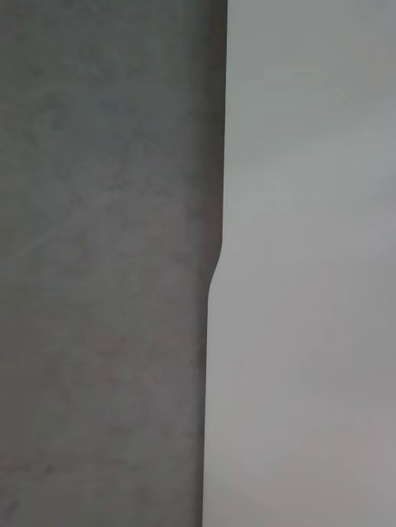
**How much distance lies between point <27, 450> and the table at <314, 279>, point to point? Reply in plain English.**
Roughly 28.4cm.

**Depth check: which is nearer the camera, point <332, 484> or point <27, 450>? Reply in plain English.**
It's point <332, 484>.

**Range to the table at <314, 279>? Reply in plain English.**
40.9cm.

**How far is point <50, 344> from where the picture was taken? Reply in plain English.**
The depth is 45.6cm.

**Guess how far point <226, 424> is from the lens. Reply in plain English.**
Roughly 49.3cm.

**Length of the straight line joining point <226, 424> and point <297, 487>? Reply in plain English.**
That's roughly 10.5cm.

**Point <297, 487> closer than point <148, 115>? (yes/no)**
yes

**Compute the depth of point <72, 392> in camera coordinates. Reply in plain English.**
About 46.1cm.

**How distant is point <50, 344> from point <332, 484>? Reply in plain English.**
Around 26.2cm.

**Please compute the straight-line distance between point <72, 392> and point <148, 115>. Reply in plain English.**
It comes to 28.8cm.

